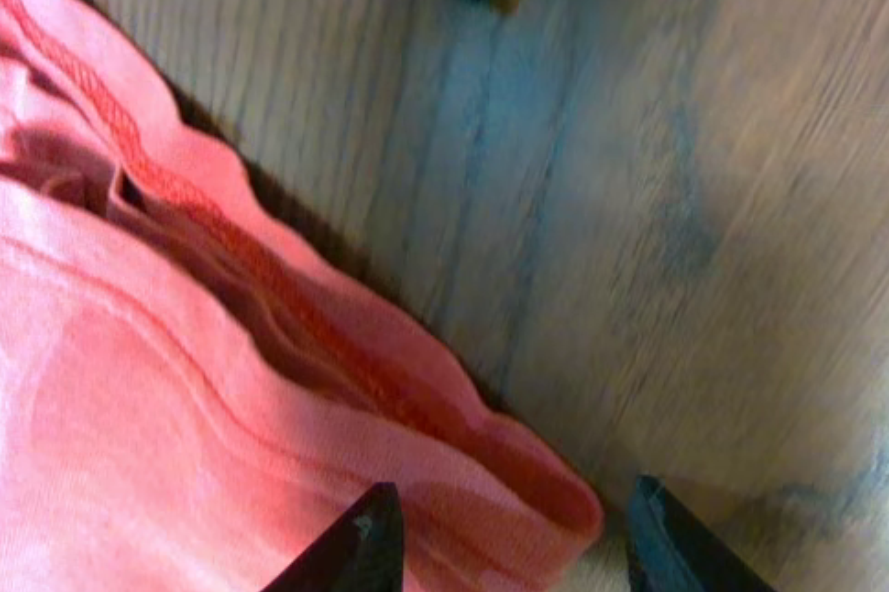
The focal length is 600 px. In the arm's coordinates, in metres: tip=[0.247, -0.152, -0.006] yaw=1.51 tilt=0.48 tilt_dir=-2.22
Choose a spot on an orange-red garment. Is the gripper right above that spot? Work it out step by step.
Orange-red garment: pixel (186, 389)
Where the gripper would land: (518, 521)
Error right in the image ≈ -0.064 m
Error up in the image ≈ 0.017 m
Image right, in the arm's axes = (cos(yaw), sin(yaw)) = (cos(1.51), sin(1.51)) = (0.061, 0.998)
Image up, in the arm's axes = (-sin(yaw), cos(yaw)) = (-0.998, 0.061)
Move = error right × image right + error up × image up = -0.064 × (0.061, 0.998) + 0.017 × (-0.998, 0.061) = (-0.021, -0.063) m
New position = tip + move = (0.247, -0.152) + (-0.021, -0.063) = (0.226, -0.215) m
Length of the move = √((-0.021)² + (-0.063)²) = 0.066 m
Lined up (within 0.02 m)? 0.066 ≥ 0.02, so no
